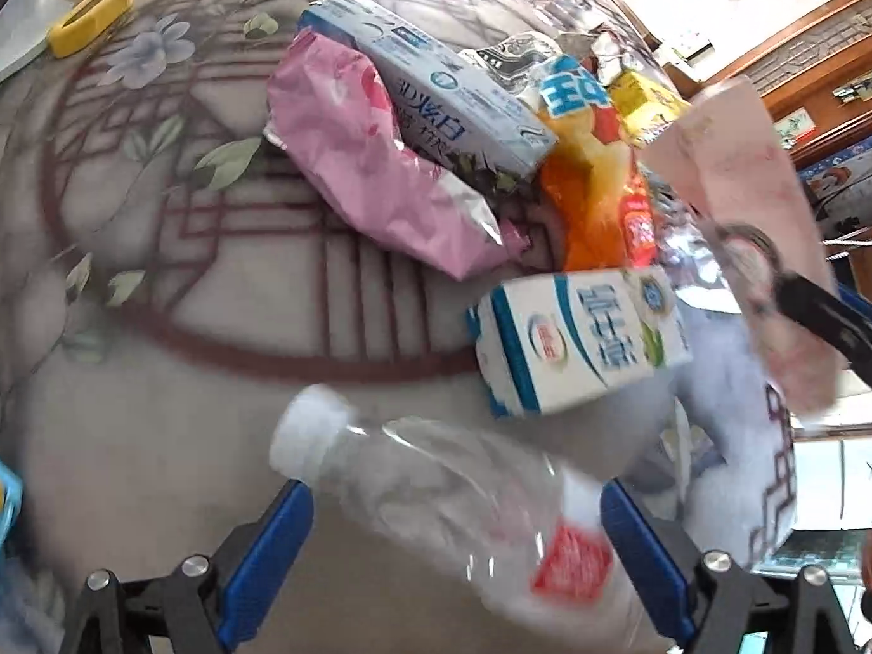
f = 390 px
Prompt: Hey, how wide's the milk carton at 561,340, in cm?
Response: 5.3 centimeters

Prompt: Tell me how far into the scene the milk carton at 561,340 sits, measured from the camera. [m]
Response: 0.150 meters

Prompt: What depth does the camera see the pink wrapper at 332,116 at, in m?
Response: 0.128 meters

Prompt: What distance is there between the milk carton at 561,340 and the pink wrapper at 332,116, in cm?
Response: 13.2 centimeters

